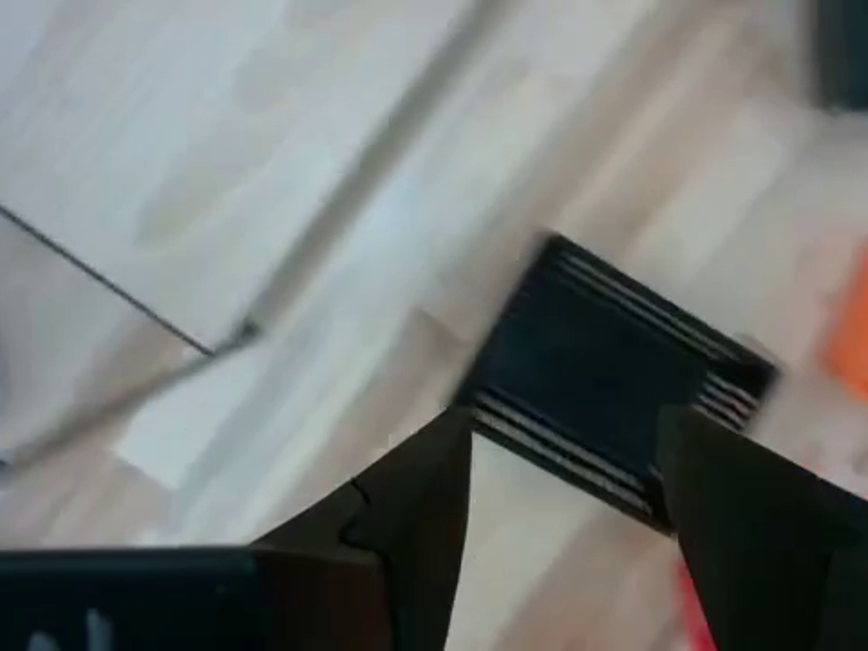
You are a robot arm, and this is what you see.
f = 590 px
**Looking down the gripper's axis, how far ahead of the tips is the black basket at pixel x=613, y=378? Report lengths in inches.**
8.2 in in the pointing direction.

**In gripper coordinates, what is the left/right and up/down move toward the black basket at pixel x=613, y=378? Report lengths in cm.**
You'd move 4.9 cm to the right and 8.4 cm down.

